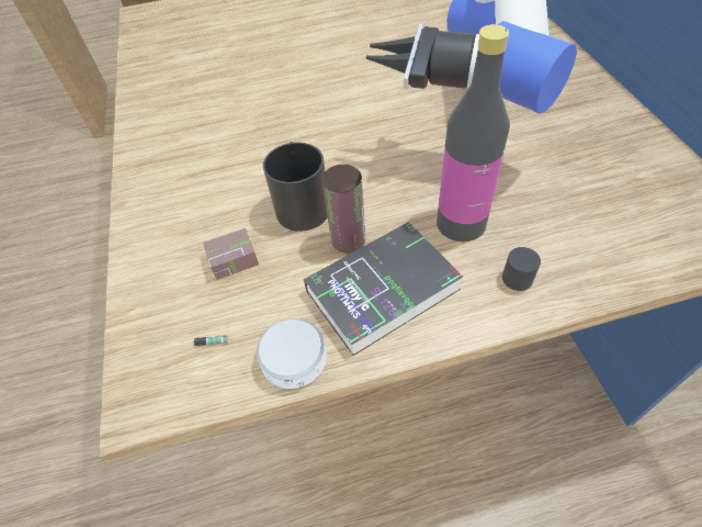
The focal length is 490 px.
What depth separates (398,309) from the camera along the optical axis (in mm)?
635

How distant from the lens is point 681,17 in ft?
2.553

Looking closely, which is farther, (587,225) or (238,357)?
(587,225)

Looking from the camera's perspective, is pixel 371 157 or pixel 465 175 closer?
pixel 465 175

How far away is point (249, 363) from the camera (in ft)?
2.084

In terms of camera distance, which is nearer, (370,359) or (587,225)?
(370,359)

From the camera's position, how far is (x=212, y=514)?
1.144 meters

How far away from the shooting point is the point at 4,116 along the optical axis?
2.172m

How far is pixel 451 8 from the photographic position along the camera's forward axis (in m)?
0.892

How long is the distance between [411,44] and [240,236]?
1.212 ft

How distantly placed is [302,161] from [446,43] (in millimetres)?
269

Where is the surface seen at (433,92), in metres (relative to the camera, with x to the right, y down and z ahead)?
(0.162, -0.335, 0.963)

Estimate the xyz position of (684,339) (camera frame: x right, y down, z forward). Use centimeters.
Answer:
(64.2, 14.7, 94.4)

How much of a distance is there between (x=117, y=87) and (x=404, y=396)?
0.993 metres

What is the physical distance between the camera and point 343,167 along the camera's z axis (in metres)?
0.652

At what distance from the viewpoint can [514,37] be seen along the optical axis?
25.12 inches

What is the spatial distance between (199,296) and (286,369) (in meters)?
0.198
